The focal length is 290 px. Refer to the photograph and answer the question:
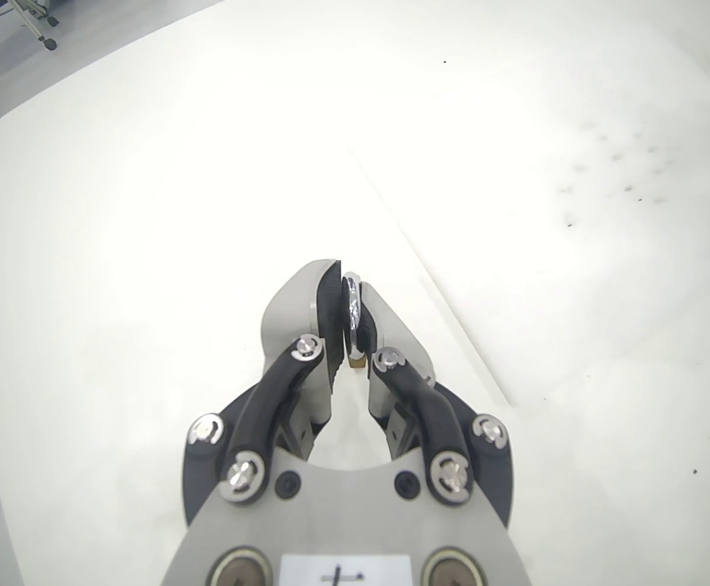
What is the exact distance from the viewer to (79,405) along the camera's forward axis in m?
0.168

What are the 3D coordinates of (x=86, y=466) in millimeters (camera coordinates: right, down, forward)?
(-164, 107, 160)

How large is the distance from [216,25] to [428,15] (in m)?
0.195

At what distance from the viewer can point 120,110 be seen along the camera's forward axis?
22.4cm

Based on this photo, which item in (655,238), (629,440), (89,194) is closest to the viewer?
(629,440)

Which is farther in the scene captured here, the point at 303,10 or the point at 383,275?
the point at 303,10

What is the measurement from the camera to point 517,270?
0.556 ft

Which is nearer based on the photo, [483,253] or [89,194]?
[483,253]

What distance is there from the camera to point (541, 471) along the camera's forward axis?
14.5 cm

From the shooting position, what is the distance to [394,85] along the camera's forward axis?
21.1cm

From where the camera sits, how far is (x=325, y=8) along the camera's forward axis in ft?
0.790

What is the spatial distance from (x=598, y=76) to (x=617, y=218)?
12.7 centimetres

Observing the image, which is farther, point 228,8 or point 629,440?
point 228,8

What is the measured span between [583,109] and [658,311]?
0.494 ft

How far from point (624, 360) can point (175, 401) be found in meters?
0.262

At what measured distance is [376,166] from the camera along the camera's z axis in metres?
0.194

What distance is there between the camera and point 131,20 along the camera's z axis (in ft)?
4.717

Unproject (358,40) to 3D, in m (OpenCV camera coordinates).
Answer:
(0.003, -0.213, 0.227)

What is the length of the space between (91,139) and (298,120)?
0.587ft

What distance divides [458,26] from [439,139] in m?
0.125

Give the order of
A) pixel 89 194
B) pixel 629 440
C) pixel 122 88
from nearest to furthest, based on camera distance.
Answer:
1. pixel 629 440
2. pixel 89 194
3. pixel 122 88

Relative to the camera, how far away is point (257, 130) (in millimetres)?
208

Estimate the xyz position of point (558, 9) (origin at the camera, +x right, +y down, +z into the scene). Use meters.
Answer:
(0.182, -0.253, 0.224)
